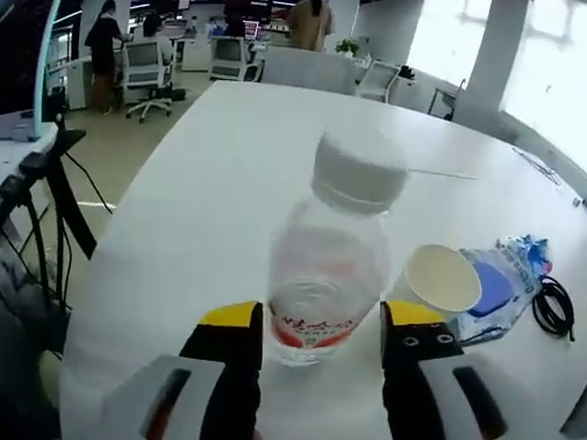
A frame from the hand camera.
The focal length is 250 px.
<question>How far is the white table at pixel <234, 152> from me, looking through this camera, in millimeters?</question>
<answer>Around 405 mm</answer>
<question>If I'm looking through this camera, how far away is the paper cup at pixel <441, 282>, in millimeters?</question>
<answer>Around 163 mm</answer>
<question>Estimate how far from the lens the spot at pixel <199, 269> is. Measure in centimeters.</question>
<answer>Around 22.8 cm</answer>
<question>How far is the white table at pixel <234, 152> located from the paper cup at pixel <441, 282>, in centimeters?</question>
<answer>Around 36.5 cm</answer>
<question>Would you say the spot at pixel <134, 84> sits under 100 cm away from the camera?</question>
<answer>No</answer>
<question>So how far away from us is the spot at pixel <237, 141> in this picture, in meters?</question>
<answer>Around 0.439 m</answer>
